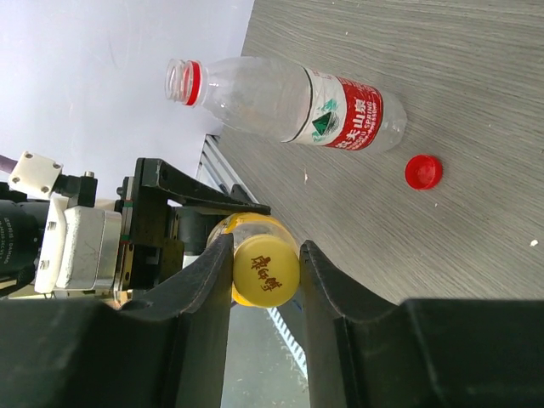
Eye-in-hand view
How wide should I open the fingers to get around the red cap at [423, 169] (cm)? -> 3.2
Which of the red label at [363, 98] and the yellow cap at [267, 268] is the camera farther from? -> red label
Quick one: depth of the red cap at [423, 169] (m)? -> 0.305
